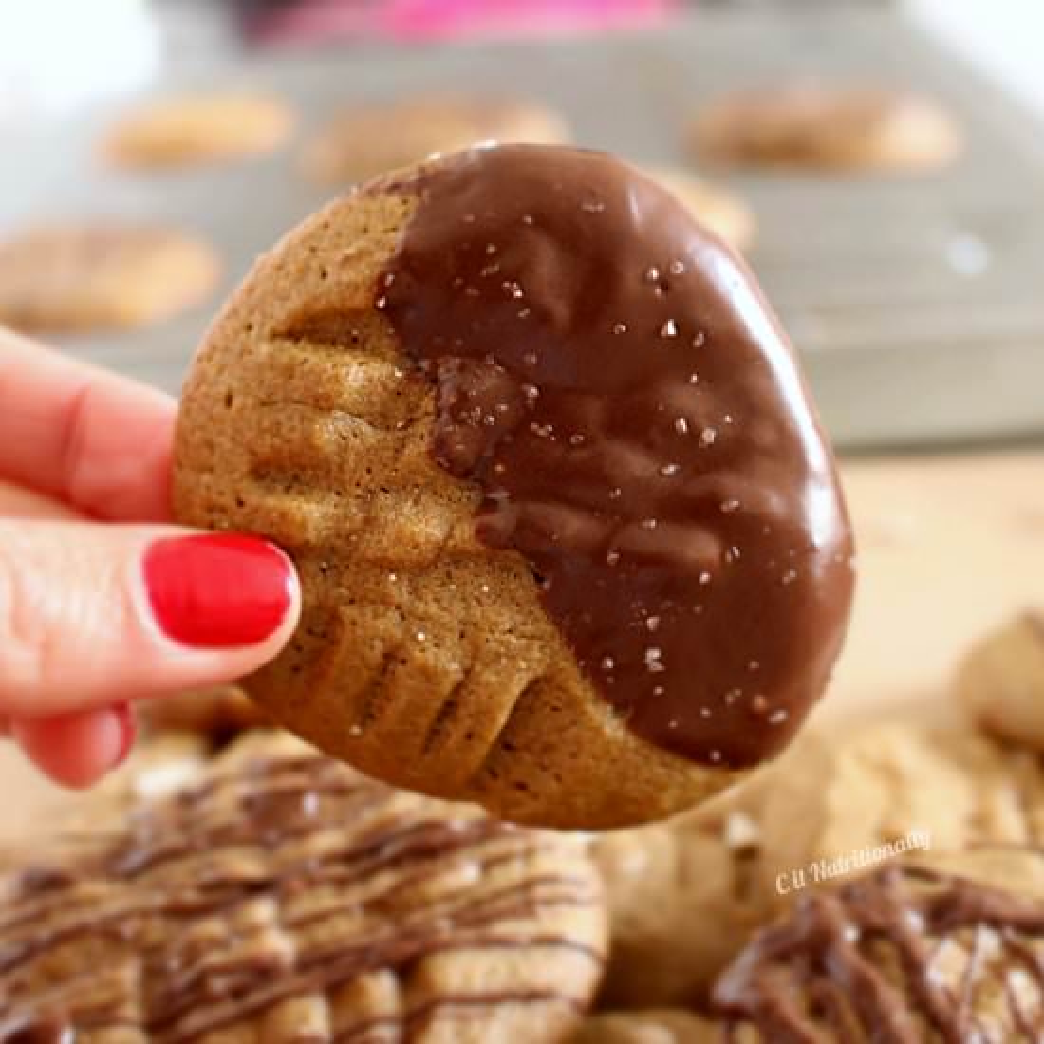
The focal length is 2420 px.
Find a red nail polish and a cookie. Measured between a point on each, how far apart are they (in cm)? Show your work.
Red nail polish: at (219, 589), depth ≈ 21.3 cm
Cookie: at (528, 488), depth ≈ 21.5 cm
Difference in the image plane ≈ 2.9 cm
Depth difference = 21.5 − 21.3 = 0.2 cm
Total distance = √(difference in the image plane² + depth difference²) = √(2.9² + 0.2²) = 2.9 cm
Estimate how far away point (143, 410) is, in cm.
27.4
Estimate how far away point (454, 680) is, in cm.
22.1
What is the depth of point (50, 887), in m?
0.281
